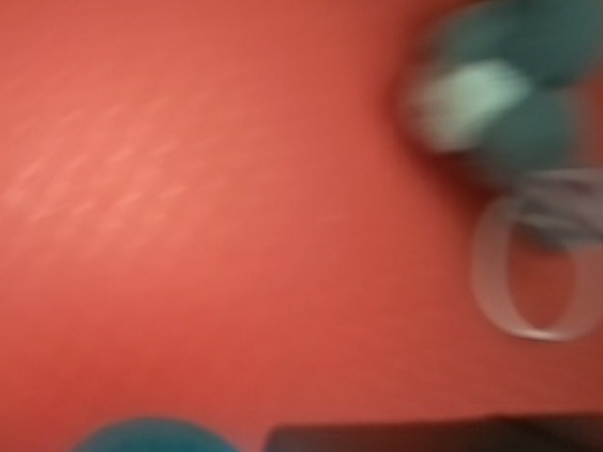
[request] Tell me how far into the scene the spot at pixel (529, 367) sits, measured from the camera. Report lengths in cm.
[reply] 17.6
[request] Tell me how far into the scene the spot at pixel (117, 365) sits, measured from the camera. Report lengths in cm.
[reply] 14.6
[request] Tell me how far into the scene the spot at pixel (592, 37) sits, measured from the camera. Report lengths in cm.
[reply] 14.6
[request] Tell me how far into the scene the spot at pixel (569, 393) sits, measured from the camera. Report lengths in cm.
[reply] 17.9
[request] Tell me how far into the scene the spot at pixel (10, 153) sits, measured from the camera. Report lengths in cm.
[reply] 14.3
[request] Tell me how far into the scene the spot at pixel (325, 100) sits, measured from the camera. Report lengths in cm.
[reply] 16.6
